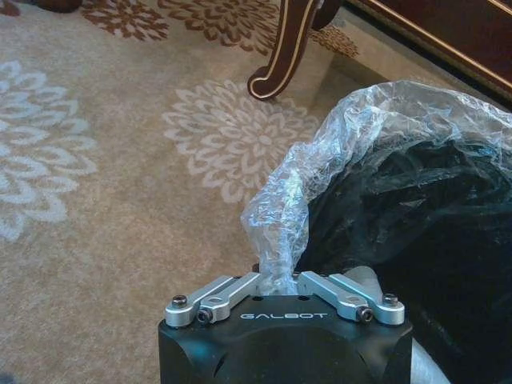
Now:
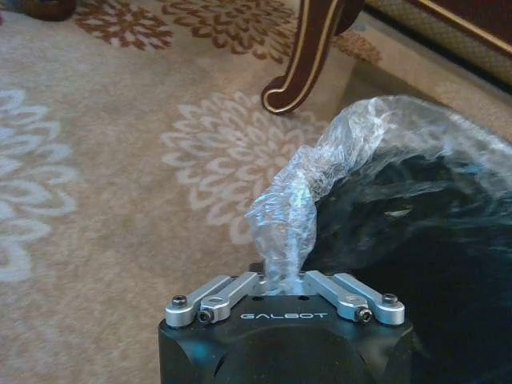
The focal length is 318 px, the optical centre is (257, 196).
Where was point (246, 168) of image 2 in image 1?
[235, 143]
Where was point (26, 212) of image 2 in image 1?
[58, 171]
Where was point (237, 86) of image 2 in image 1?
[226, 75]
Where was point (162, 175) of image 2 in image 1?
[165, 147]
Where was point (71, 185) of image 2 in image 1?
[91, 151]
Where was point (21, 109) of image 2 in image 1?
[44, 89]
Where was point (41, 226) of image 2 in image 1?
[70, 182]
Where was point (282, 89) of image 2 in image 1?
[265, 77]
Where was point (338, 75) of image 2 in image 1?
[316, 67]
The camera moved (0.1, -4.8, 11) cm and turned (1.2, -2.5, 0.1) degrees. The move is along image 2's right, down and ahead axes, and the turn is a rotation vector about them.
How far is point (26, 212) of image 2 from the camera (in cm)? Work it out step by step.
In image 1: (58, 171)
Lens distortion: small
With the camera's turn undone = (58, 171) rotated by (-1.2, 2.5, -0.1) degrees = (77, 179)
Shift in x = 77 - 26 = 51 px
Pixels from centre = 77 - 257 = -180 px
Depth = (focal length * move right - pixels from centre * move ahead) / shift = (318 * 0.1 - (-180) * 11) / 51 = (31.8 - (-1980)) / 51 = 2011.8 / 51 = 39.4 cm
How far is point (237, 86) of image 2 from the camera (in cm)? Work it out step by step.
In image 1: (226, 75)
Lens distortion: small
With the camera's turn undone = (226, 75) rotated by (-1.2, 2.5, -0.1) degrees = (240, 83)
Shift in x = 240 - 237 = 3 px, too small to triangulate
Depth by eye: about 74.9 cm
